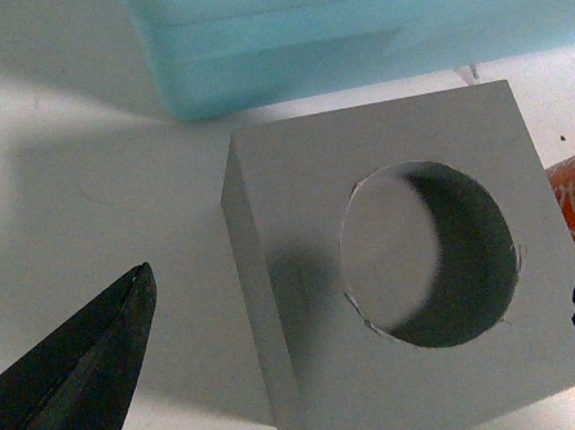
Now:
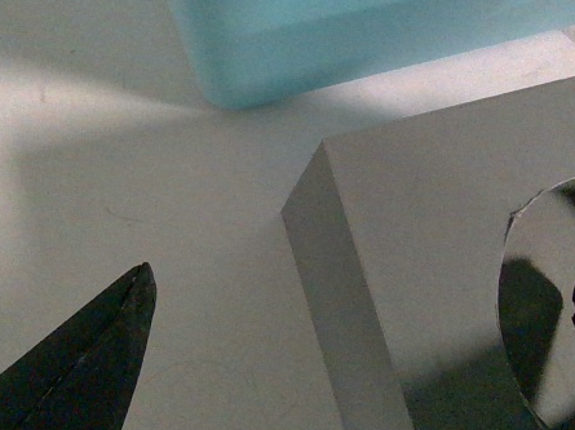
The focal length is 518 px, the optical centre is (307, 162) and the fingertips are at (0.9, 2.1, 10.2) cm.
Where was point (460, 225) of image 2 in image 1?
[320, 187]
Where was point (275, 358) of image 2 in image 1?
[210, 312]
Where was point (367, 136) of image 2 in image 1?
[264, 128]
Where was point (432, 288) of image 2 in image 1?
[297, 225]
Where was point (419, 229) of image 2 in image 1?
[292, 187]
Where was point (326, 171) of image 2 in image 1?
[233, 150]
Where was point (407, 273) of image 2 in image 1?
[281, 214]
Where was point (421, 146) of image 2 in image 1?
[300, 136]
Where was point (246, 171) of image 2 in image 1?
[195, 166]
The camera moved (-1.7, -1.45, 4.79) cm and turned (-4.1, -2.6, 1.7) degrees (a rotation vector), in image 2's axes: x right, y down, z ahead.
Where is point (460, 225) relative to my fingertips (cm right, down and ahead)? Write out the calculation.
In image 1: (320, 187)
Lens distortion: small
Without the rotation = (320, 187) rotated by (4.1, 2.6, -1.7) degrees = (344, 149)
Disparity in x = 344 - 460 = -116 px
Pixels from centre = 344 - 307 = 37 px
Depth = (focal length * move right - pixels from centre * move ahead) / disparity = (518 * (-1.7) - 37 * 4.79) / (-116) = (-880.6 - 177.23) / (-116) = -1057.83 / (-116) = 9.1 cm
Right of the camera = (x - centre x) * depth / focal length = (460 - 307) * 9.1 / 518 = 2.7 cm
Down from the camera = (y - centre y) * depth / focal length = (225 - 162) * 9.1 / 518 = 1.1 cm
Offset = (right, down, depth) - fingertips = (2.7, 1.1, 9.1) - (0.9, 2.1, 10.2) = (1.8, -1.0, -1.1) cm
Between the fingers? maybe
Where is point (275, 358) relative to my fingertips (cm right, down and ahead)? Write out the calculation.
In image 1: (210, 312)
Lens distortion: small
Without the rotation = (210, 312) rotated by (4.1, 2.6, -1.7) degrees = (239, 274)
Disparity in y = 274 - 358 = -84 px
Pixels from centre = 274 - 162 = 112 px
Depth = (focal length * move down - pixels from centre * move ahead) / disparity = (518 * (-1.45) - 112 * 4.79) / (-84) = (-751.1 - 536.48) / (-84) = -1287.58 / (-84) = 15.3 cm
Right of the camera = (x - centre x) * depth / focal length = (275 - 307) * 15.3 / 518 = -0.9 cm
Down from the camera = (y - centre y) * depth / focal length = (358 - 162) * 15.3 / 518 = 5.8 cm
Offset = (right, down, depth) - fingertips = (-0.9, 5.8, 15.3) - (0.9, 2.1, 10.2) = (-1.8, 3.7, 5.1) cm
Between the fingers? no
